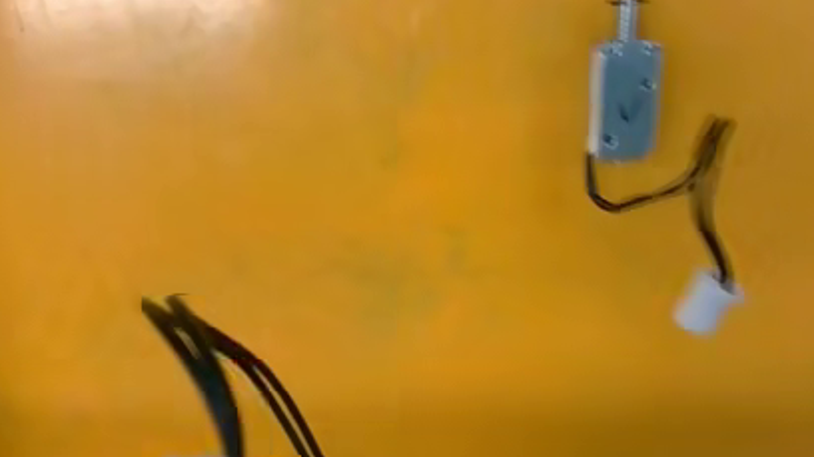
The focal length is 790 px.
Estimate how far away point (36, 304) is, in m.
0.184
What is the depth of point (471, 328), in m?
0.174
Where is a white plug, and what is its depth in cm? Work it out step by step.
Position in the image: (703, 308)
Opposite edges: (692, 331), (721, 284)
Size in the image = sqrt((721 - 692)^2 + (331 - 284)^2) = 55 px
Physical size ≈ 1.2 cm
Distance = focal length * physical size / size in the image = 790 * 1.2 / 55 = 17.2 cm
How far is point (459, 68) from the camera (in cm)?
15.5
